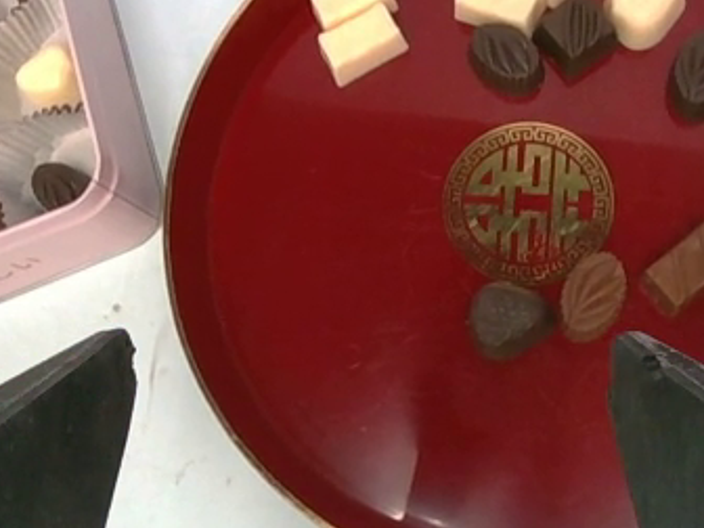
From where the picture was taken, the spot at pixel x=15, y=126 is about 37.1 cm away.
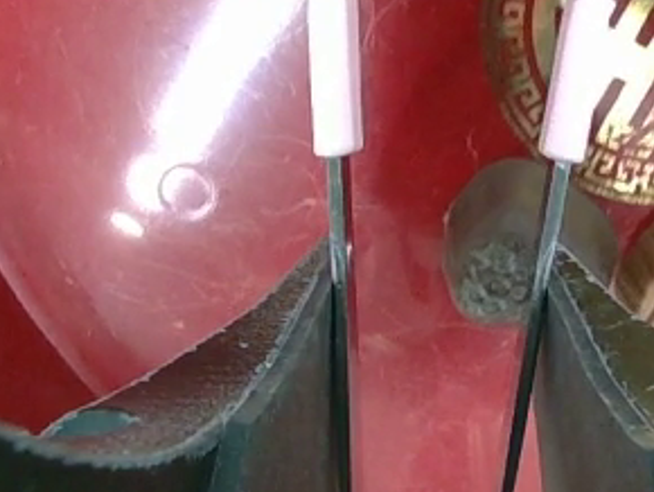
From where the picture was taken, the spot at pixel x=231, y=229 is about 17.8 cm away.
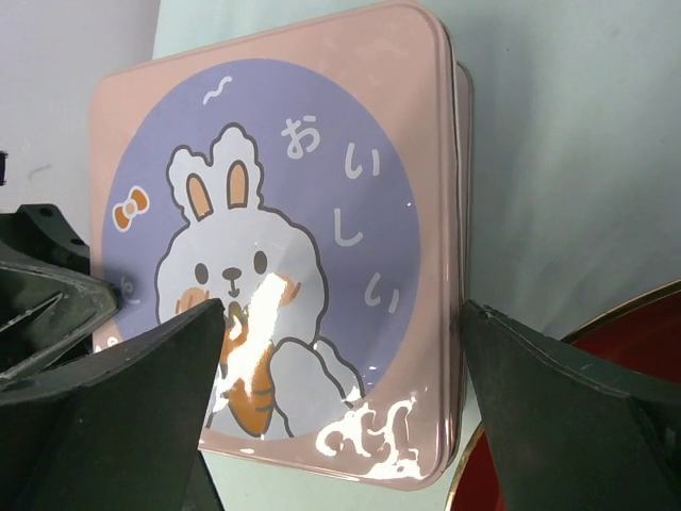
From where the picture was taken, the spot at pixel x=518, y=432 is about 10.0 cm away.
